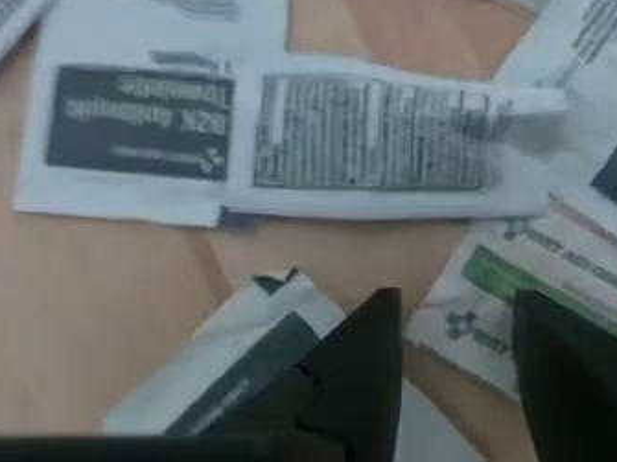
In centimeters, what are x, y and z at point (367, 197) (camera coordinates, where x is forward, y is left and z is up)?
(11.1, -1.1, 0.6)

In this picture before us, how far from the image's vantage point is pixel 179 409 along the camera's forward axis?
0.377 ft

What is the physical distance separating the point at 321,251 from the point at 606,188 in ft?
0.180

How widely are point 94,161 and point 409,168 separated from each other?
0.061m

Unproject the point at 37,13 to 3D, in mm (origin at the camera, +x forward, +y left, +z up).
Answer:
(128, 53, 44)

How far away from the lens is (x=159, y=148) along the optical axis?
120mm

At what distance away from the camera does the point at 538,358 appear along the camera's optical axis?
0.283ft

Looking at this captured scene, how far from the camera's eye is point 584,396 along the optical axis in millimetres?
70

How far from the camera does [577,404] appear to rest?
7.3 cm

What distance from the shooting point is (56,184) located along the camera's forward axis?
124mm

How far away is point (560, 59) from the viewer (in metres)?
0.107

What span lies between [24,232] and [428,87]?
0.082m

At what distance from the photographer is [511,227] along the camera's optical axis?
0.108 meters

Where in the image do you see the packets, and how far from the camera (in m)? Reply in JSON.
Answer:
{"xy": [363, 135], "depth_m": 0.112}

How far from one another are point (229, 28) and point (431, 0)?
40 millimetres
